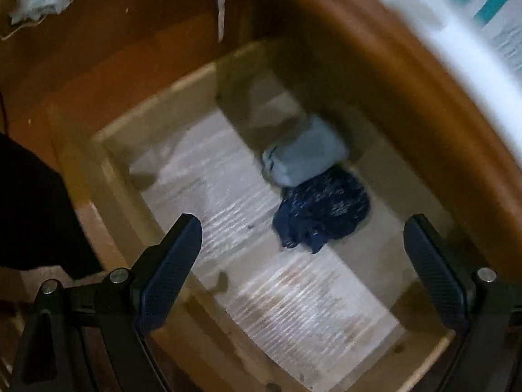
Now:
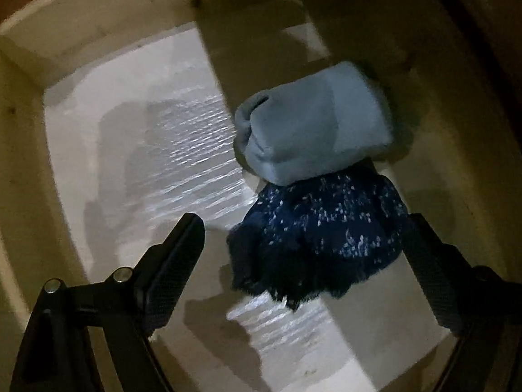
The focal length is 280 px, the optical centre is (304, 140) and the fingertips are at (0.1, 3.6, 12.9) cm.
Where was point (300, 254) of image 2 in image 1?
[311, 218]
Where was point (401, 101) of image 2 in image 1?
[352, 125]
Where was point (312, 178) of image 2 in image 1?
[310, 179]
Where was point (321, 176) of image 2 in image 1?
[315, 176]
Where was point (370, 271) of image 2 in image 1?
[355, 223]
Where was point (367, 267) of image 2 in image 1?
[352, 221]
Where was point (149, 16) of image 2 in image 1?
[191, 111]
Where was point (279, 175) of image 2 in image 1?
[292, 181]
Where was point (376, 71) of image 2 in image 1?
[334, 111]
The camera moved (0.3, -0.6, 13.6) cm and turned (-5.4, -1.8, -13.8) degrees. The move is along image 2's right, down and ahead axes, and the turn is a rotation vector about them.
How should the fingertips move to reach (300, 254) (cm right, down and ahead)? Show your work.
In image 1: (311, 218)
Lens distortion: small
Corrected for the turn = (311, 218) rotated by (5.4, 1.8, 13.8) degrees = (304, 191)
Parallax in y = 191 - 254 = -63 px
Pixels from centre = 191 - 140 = 51 px
Depth = (focal length · move down - pixels from centre · move ahead) / parallax = (280 · (-0.6) - 51 · 13.6) / (-63) = (-168 - 693.6) / (-63) = -861.6 / (-63) = 13.7 cm
Right of the camera ≈ -0.2 cm
Down from the camera ≈ 5.9 cm
Offset = (right, down, depth) - fingertips = (-0.2, 5.9, 13.7) - (0.1, 3.6, 12.9) = (-0.3, 2.3, 0.8) cm
Between the fingers? no
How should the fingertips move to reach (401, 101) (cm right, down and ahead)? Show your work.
In image 1: (352, 125)
Lens distortion: too large to triangulate
Estimated depth ≈ 20.8 cm
Right of the camera ≈ 7.6 cm
Down from the camera ≈ -3.0 cm
Offset = (right, down, depth) - fingertips = (7.6, -3.0, 20.8) - (0.1, 3.6, 12.9) = (7.5, -6.6, 7.9) cm
Between the fingers? no
